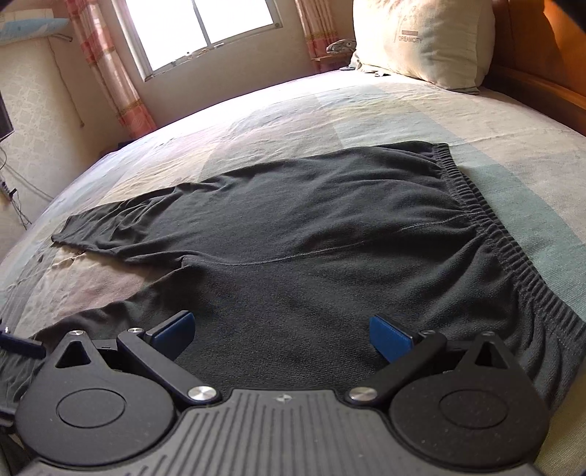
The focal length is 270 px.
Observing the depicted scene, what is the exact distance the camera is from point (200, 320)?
0.197 meters

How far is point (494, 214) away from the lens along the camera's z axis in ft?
0.586

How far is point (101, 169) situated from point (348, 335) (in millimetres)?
1289

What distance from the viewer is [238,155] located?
45.2 cm

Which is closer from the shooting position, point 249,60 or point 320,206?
point 320,206

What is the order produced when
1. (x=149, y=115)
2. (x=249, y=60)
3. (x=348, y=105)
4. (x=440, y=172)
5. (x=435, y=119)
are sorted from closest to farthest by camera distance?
(x=440, y=172) → (x=435, y=119) → (x=348, y=105) → (x=249, y=60) → (x=149, y=115)

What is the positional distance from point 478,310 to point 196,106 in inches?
106.51

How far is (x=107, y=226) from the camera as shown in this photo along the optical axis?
436 millimetres

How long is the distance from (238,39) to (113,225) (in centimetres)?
234.5

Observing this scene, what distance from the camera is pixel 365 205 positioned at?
23.5cm

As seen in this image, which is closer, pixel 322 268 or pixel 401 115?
pixel 322 268

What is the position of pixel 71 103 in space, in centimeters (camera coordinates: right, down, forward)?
(-210.5, -147.0, 177.0)

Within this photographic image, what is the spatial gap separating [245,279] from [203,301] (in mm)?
38

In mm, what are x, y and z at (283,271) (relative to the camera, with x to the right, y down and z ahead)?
(-1, 15, 212)

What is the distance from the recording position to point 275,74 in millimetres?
2060

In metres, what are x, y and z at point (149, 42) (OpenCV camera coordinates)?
(-1.346, -2.078, 1.857)

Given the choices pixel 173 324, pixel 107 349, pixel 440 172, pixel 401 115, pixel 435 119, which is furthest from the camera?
pixel 401 115

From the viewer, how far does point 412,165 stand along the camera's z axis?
256mm

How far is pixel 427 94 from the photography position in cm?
48.3

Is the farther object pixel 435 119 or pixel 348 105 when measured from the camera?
pixel 348 105

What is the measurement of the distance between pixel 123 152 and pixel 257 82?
4.804 feet

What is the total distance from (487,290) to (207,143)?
2.070 ft

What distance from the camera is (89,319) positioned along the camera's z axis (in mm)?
227
